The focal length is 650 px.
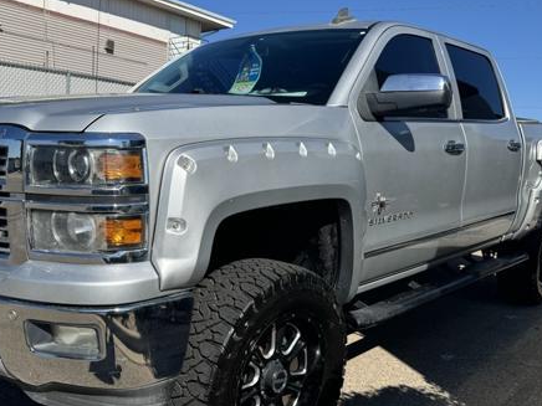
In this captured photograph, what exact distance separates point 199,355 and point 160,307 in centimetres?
24

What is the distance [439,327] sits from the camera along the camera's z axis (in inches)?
202

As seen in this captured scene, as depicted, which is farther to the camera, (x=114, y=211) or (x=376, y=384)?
(x=376, y=384)

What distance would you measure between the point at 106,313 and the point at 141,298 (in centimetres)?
12

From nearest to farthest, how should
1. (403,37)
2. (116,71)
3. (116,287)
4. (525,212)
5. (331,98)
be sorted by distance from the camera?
(116,287) < (331,98) < (403,37) < (525,212) < (116,71)

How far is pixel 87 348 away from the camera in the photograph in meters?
2.07

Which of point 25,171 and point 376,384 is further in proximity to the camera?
point 376,384

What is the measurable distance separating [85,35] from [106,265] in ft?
63.4

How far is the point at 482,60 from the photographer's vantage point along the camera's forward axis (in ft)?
16.3

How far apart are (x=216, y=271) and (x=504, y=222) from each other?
10.2 ft

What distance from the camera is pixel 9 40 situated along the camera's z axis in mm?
17753

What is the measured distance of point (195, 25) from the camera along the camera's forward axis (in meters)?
23.7

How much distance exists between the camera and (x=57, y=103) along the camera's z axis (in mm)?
2360

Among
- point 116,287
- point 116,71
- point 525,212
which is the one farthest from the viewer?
point 116,71

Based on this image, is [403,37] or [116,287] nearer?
[116,287]

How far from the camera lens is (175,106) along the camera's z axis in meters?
2.40

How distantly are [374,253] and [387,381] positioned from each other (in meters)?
1.03

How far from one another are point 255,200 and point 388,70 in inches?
58.8

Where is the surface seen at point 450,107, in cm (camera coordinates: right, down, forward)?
(109, -58, 405)

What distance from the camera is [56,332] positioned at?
82.8 inches

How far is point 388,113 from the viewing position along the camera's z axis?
10.5 ft

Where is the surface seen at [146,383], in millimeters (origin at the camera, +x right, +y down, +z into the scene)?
(-414, 598, 2117)

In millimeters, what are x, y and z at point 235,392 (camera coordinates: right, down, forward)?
(-129, 690, 2329)
